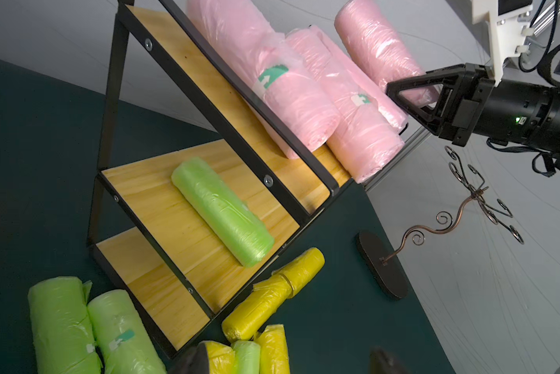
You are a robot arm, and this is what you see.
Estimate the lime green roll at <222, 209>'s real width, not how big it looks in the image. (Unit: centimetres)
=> I'd put it at 4.7 cm.
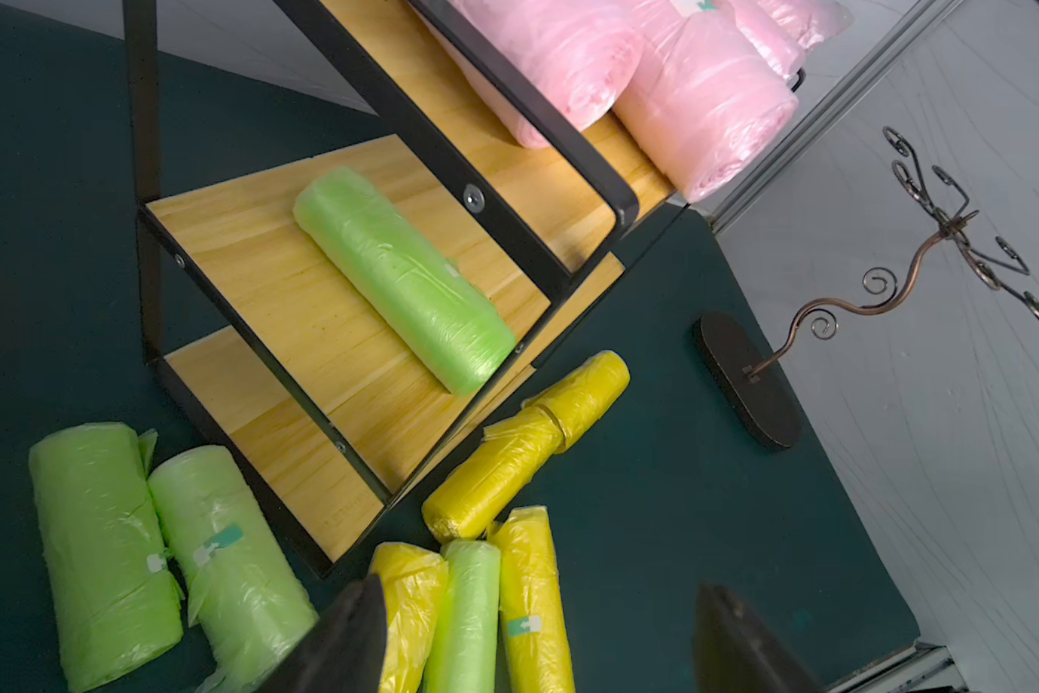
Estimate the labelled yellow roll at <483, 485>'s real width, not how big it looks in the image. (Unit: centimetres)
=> I'd put it at 5.1 cm.
